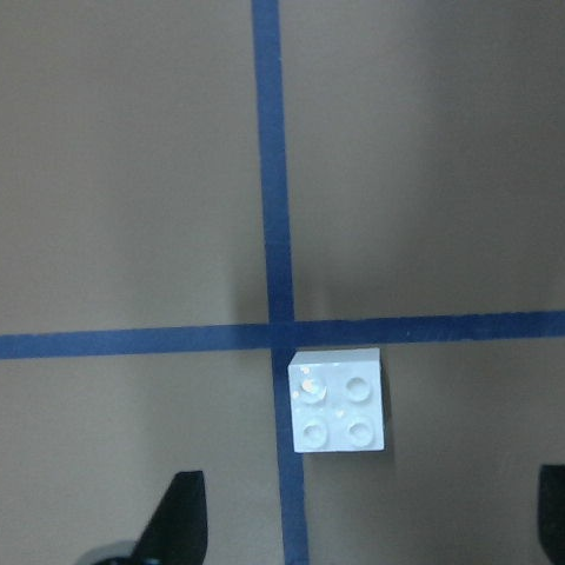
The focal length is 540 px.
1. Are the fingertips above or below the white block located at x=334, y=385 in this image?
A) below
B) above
A) below
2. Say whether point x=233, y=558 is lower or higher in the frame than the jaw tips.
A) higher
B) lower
B) lower
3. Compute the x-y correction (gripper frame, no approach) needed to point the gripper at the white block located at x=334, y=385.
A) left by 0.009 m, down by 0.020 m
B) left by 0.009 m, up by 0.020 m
B) left by 0.009 m, up by 0.020 m
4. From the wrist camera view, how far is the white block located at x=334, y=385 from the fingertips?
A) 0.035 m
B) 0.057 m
A) 0.035 m
